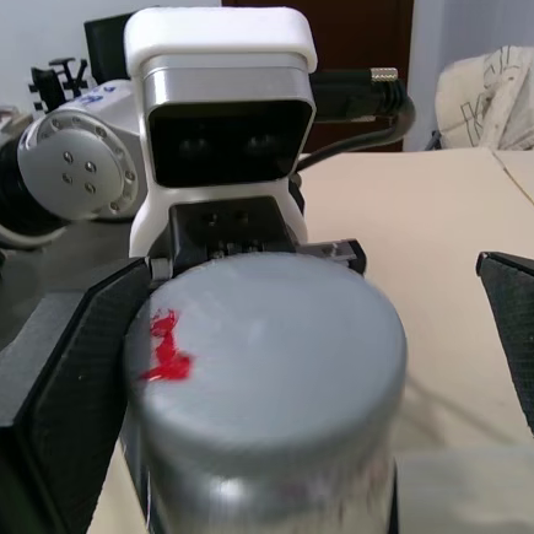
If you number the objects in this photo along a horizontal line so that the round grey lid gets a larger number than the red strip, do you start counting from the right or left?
left
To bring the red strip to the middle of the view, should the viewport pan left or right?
left
